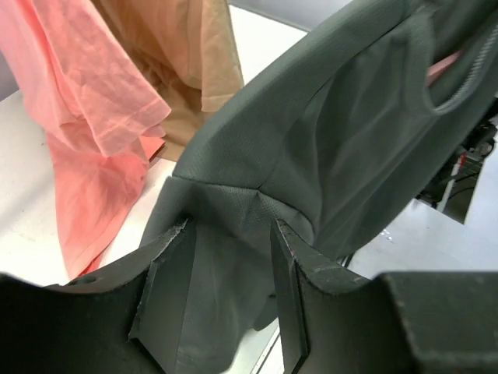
I need to move sideways to line up with the fabric at (83, 89), and the move is six inches to the left.
The remaining forward travel before the fingers are even with the grey cloth at (339, 132) is two inches.
Measured along the approach axis, the fingertips are short of the fabric at (83, 89) by six inches.
